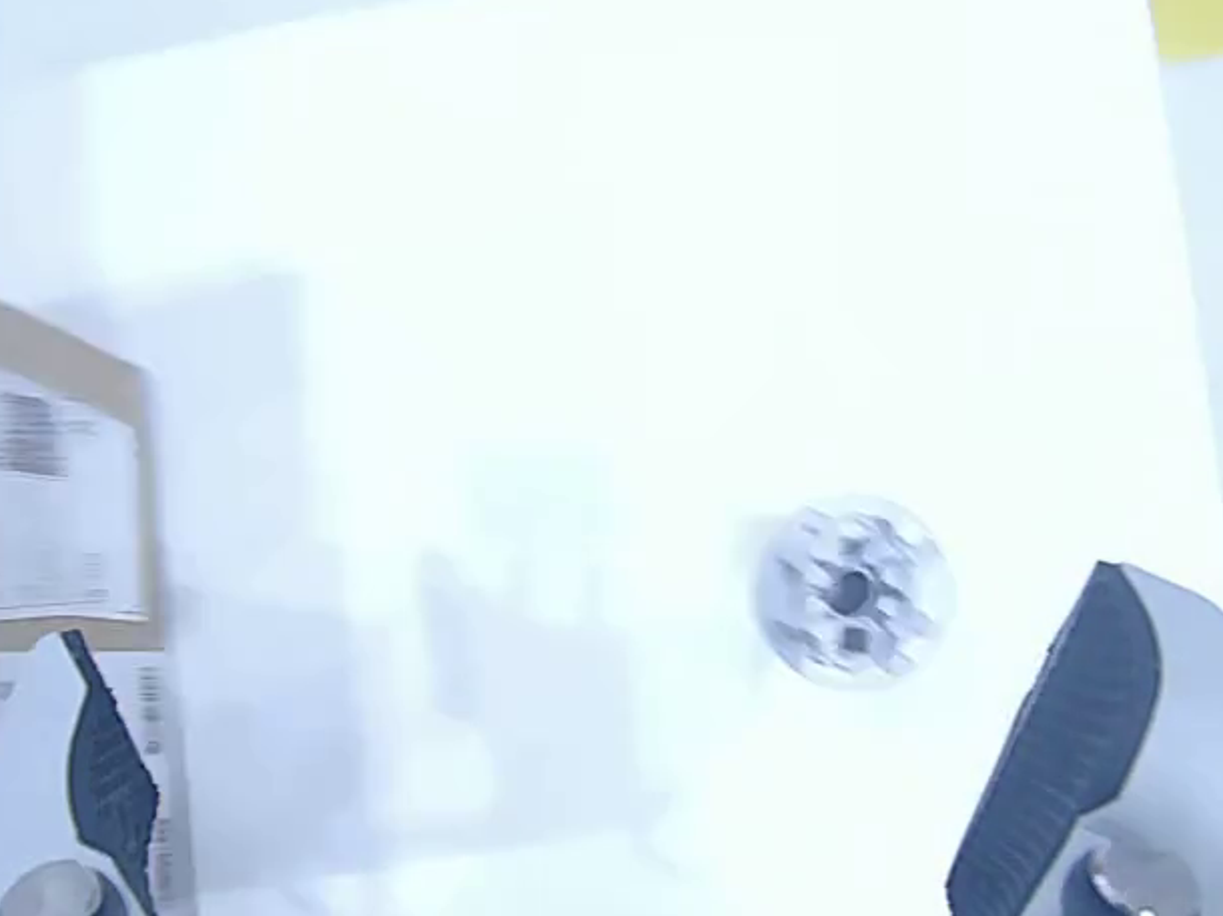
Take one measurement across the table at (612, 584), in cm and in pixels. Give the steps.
True span ≈ 39.0 cm
Edges: (180, 662), (1218, 477)
Apparent span = sqrt((1218 - 180)^2 + (662 - 477)^2) = 1054 px
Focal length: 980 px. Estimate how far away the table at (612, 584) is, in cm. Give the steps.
Distance from the camera = focal length * true span / apparent span = 980 * 39.0 / 1054 = 36.3 cm
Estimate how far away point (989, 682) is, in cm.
34.0
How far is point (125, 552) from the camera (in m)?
0.356
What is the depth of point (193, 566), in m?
0.382
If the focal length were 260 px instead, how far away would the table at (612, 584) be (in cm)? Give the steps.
Distance from the camera = focal length * true span / apparent span = 260 * 39.0 / 1054 = 9.6 cm
